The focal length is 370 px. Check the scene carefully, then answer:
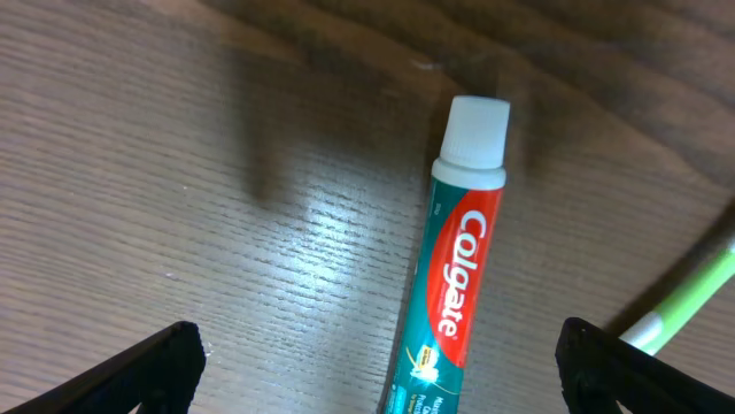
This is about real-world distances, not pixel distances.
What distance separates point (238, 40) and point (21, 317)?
0.484 ft

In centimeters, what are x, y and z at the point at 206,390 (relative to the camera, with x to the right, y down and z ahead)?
(-7.2, 8.0, 16.3)

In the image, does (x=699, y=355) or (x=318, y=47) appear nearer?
(x=318, y=47)

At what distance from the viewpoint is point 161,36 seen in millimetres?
112

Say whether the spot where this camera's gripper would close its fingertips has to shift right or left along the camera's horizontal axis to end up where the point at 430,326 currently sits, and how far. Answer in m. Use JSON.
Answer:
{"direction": "right", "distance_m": 0.021}

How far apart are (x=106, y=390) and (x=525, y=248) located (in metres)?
0.12

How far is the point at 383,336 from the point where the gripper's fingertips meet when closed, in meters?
0.06

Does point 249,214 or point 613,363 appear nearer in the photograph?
point 613,363

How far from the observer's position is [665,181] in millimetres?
122

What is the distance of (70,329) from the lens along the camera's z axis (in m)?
0.15

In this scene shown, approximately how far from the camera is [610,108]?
0.376 feet

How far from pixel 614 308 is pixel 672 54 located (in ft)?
0.29

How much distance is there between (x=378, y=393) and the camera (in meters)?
0.16

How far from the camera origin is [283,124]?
12.0cm

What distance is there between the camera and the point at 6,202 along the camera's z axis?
134 mm

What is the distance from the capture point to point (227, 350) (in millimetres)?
154

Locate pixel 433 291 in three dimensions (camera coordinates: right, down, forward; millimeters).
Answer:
(20, 27, 119)

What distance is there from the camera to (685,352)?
0.476ft

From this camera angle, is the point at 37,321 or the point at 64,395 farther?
the point at 37,321

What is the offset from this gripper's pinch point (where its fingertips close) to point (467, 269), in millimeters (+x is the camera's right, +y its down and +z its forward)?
(31, -15, 18)

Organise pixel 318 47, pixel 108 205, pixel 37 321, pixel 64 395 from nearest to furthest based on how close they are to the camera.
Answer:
pixel 64 395, pixel 318 47, pixel 108 205, pixel 37 321

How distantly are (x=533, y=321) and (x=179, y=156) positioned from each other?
142 millimetres

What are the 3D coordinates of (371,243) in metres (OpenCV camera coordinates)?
(0.000, 0.013, 0.134)

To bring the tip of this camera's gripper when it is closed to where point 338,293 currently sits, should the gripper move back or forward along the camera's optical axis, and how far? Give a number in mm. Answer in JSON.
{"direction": "forward", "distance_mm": 47}

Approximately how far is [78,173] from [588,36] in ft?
0.56

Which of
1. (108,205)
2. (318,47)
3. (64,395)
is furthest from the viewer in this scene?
(108,205)
